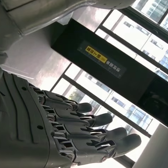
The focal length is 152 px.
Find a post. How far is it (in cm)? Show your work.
Position in the image: (124, 74)
Edge pixels: (148, 113), (167, 82)
Size in the image = sqrt((167 - 148)^2 + (113 - 82)^2) = 36 px
Actual size: about 13.9 cm
Depth = focal length * actual size / size in the image = 152 * 13.9 / 36 = 58.7 cm
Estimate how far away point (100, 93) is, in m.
2.40
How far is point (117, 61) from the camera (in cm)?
57.5
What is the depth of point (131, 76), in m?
0.57
